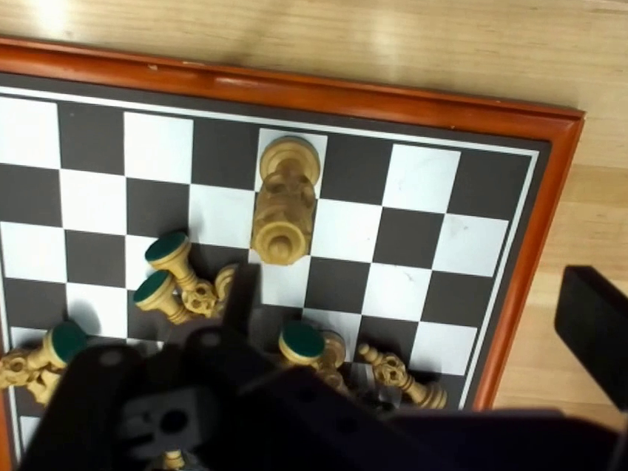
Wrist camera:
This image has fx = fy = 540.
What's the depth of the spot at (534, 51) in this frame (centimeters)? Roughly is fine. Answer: 31 centimeters from the camera.
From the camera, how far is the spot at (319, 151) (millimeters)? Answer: Maybe 322 millimeters.
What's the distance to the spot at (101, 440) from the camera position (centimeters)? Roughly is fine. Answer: Approximately 9 centimeters.
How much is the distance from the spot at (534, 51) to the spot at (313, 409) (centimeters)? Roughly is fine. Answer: Best guess: 29 centimeters.
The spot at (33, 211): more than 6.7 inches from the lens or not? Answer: yes
